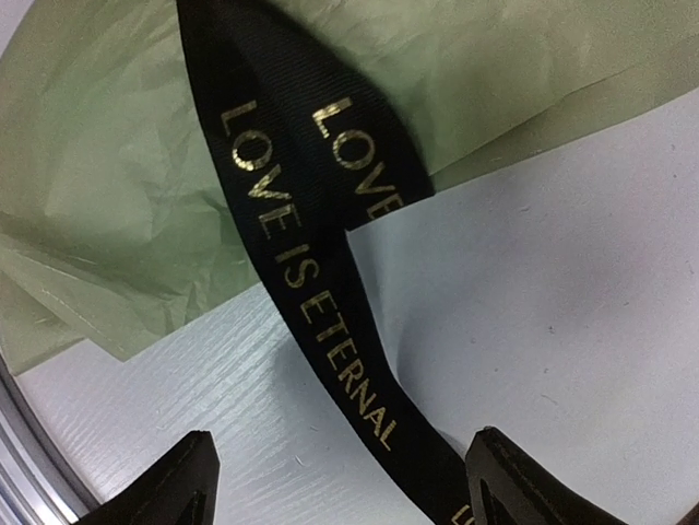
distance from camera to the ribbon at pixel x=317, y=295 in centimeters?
10.1 cm
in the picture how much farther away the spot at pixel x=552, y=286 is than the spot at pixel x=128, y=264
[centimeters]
2.2 cm
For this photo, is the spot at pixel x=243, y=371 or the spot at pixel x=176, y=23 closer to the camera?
the spot at pixel x=176, y=23
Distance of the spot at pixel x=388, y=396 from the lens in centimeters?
12.0 cm
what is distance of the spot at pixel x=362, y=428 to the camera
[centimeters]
11.4 cm
